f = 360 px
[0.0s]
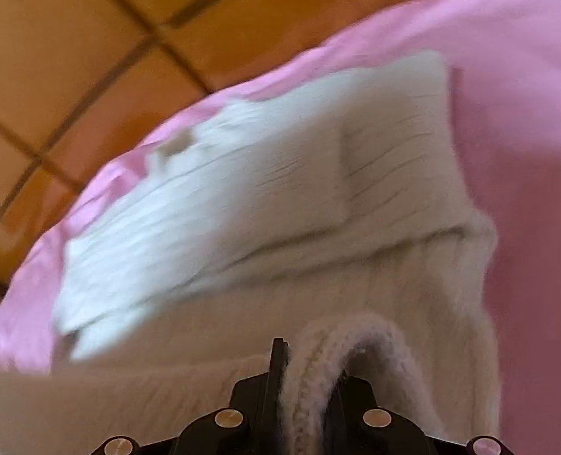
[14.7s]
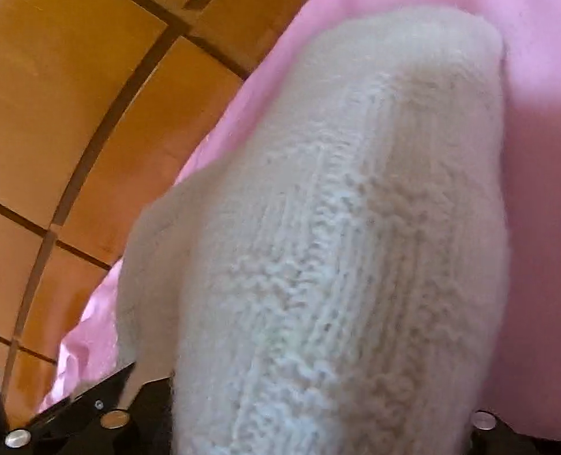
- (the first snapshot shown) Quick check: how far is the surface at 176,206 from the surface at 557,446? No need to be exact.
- I'd say 331 millimeters.
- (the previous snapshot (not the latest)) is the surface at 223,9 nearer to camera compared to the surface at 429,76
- no
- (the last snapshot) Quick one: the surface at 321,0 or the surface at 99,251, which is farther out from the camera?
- My answer is the surface at 99,251.
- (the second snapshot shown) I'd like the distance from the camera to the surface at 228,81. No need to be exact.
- It's 482 millimeters away.
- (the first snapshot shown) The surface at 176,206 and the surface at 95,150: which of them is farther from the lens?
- The surface at 95,150 sits farther back.
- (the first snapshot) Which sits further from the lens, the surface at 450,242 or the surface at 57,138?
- Probably the surface at 57,138.
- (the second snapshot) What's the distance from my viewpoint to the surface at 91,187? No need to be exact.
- I'd say 531 millimeters.
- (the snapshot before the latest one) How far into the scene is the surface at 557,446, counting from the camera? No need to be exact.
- About 97 millimeters from the camera.
